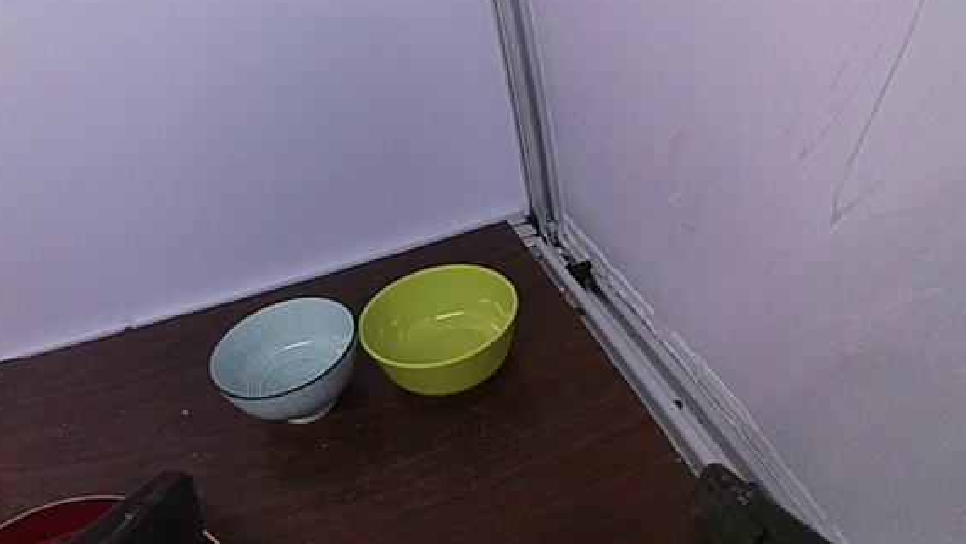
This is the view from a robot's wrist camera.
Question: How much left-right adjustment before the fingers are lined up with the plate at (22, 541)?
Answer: Probably 11.6 inches left.

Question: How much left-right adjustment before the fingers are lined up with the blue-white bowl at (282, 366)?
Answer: Probably 4.6 inches left.

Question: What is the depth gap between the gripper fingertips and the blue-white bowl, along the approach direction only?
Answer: About 10.5 inches.

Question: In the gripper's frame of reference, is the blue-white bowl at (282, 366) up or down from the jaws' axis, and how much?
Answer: Move 7.6 inches down.

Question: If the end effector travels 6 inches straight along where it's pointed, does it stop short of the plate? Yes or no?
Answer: no

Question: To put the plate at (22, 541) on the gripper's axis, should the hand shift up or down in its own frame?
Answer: Go down.

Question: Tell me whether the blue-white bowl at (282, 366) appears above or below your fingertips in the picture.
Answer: The blue-white bowl at (282, 366) appears above the fingertips in the picture.

